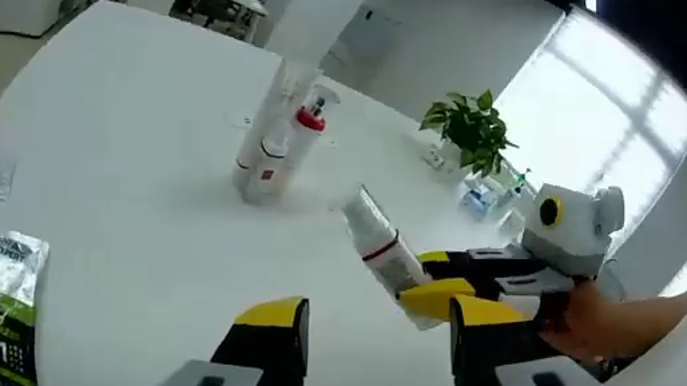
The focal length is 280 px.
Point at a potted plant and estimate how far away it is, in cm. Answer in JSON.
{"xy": [467, 122], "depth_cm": 99.7}
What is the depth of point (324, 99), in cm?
34.6
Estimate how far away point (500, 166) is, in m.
1.077
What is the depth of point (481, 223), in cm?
93.8
